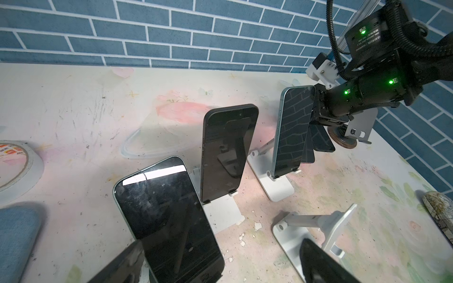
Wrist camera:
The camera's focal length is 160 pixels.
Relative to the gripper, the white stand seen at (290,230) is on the right.
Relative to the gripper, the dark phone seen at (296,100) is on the right.
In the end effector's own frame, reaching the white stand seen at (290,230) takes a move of 5.3 inches to the right, 6.5 inches down and 5.7 inches forward.
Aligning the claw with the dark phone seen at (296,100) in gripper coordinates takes 4.8 inches to the right and 1.8 inches up.
